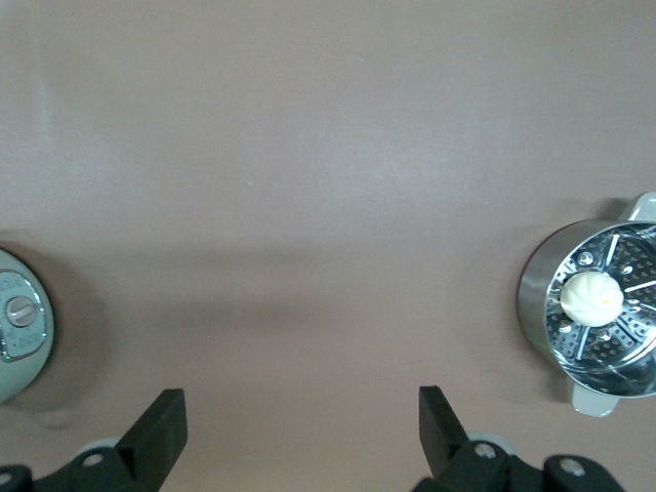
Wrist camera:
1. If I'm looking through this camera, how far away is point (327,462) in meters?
0.624
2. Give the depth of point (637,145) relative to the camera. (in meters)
0.557
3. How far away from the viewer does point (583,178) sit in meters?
0.564
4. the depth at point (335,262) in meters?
0.585
